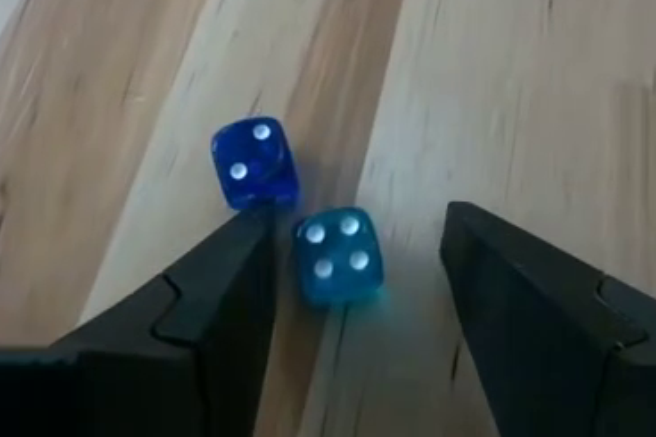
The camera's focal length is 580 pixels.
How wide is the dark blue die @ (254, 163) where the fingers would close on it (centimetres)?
1.3 centimetres
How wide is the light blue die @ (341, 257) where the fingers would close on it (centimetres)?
1.4 centimetres
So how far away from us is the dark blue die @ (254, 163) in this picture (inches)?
3.7 inches
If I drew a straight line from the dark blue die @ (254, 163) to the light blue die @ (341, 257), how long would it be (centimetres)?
2.0 centimetres
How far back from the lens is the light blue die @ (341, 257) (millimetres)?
91 millimetres
